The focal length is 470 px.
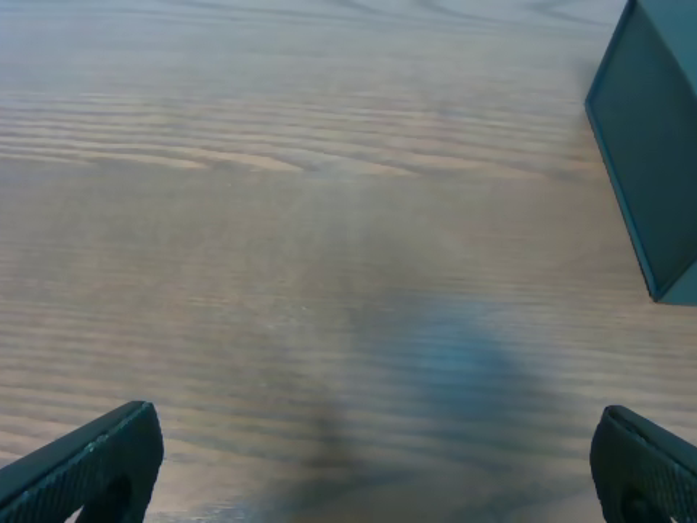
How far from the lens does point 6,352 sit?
0.233 metres

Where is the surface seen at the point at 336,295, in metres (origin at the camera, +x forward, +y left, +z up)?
(0.250, 0.006, -0.018)

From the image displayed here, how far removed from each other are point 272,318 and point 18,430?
118 millimetres

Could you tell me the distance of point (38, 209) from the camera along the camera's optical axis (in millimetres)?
291

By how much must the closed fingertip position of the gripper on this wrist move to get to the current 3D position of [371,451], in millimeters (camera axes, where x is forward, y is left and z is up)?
(105, -5, -47)

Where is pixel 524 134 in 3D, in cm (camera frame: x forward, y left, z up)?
(32.9, -12.6, 9.1)

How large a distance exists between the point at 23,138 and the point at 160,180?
0.366 ft

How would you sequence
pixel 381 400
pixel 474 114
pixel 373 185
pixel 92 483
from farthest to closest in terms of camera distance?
pixel 474 114, pixel 373 185, pixel 381 400, pixel 92 483

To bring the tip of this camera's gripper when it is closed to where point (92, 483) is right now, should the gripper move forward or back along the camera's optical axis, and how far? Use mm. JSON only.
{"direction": "back", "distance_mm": 19}

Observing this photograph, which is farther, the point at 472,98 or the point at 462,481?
the point at 472,98

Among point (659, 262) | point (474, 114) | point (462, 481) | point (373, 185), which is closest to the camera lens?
point (462, 481)

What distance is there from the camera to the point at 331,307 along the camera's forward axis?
0.804 feet

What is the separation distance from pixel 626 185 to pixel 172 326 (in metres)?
0.274

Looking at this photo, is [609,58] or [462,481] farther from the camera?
[609,58]

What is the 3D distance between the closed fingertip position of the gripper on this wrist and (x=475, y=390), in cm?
13.5

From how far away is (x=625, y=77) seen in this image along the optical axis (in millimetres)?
289

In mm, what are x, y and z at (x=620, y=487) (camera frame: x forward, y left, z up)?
(83, -50, -41)

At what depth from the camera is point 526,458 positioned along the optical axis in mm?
196

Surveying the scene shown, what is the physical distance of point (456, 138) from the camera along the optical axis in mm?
328

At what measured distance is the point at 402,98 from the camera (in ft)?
1.175

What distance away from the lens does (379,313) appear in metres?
0.242

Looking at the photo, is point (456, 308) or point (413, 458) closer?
point (413, 458)

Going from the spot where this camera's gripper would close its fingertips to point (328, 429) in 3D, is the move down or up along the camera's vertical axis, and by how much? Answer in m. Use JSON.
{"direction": "down", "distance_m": 0.040}

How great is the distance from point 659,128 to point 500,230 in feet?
0.329

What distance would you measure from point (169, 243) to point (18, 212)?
0.098 metres

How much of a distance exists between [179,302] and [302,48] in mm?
261

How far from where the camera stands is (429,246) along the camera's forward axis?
0.269m
